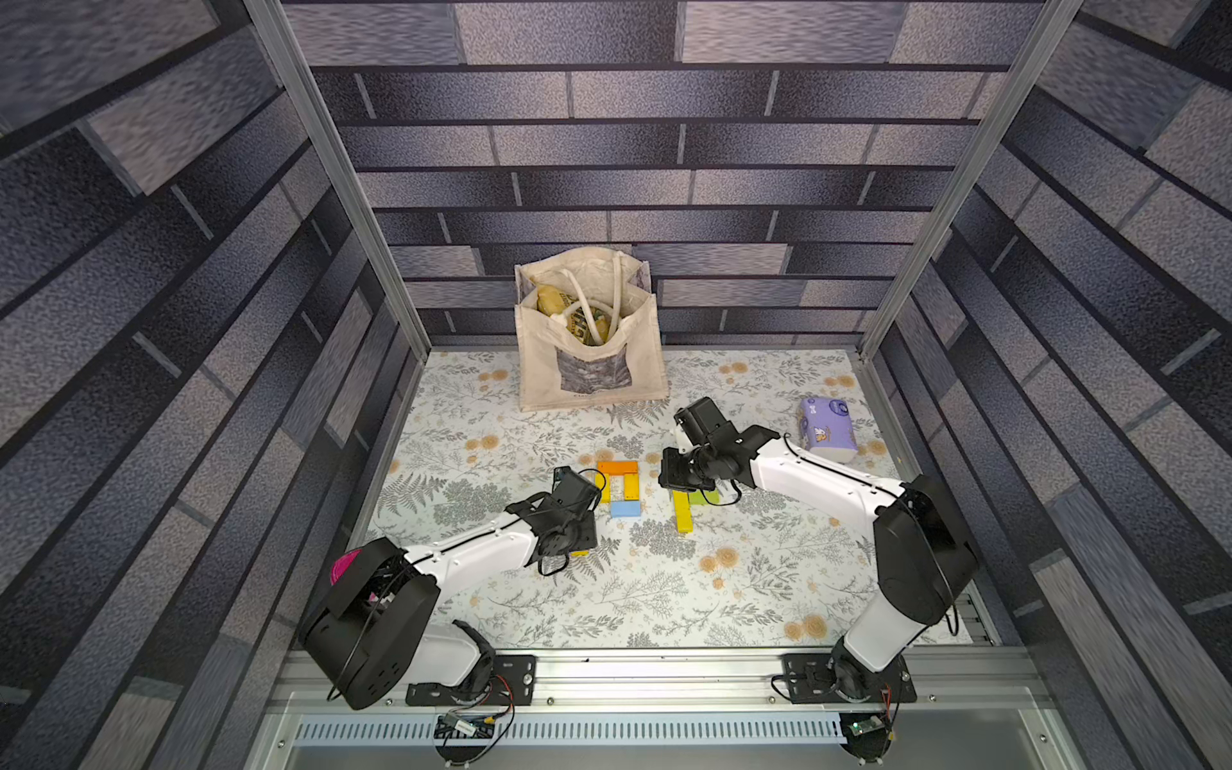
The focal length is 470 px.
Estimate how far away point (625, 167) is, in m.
0.91
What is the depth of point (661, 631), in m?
0.81
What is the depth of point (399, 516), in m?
0.94
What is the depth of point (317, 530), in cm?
85.0
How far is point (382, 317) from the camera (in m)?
1.09
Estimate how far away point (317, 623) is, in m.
0.45
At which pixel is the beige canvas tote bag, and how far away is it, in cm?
(589, 325), 97.5 cm
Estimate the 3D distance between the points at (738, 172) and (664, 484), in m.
0.63
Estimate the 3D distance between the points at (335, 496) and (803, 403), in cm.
100.7
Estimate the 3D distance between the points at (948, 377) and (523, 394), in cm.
91.5
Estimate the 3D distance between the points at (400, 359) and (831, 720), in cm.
116.8
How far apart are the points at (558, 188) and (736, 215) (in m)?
0.38
